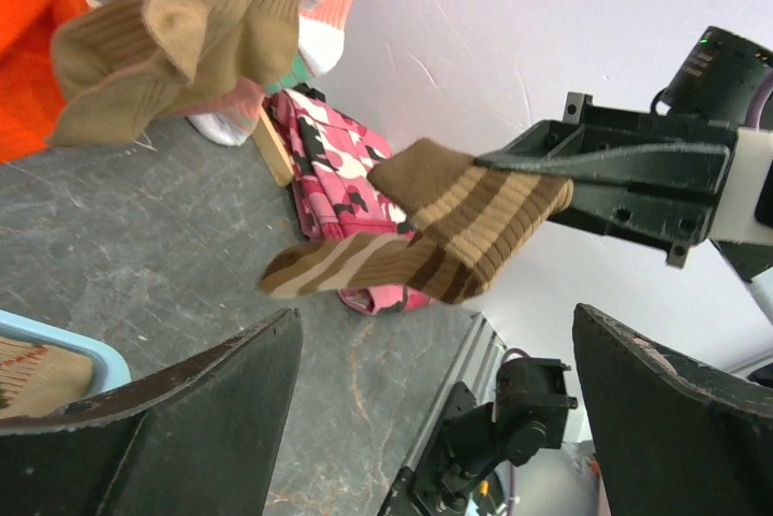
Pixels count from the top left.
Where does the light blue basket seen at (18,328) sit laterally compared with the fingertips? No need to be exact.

left by 169mm

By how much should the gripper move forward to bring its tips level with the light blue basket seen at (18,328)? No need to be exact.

17mm

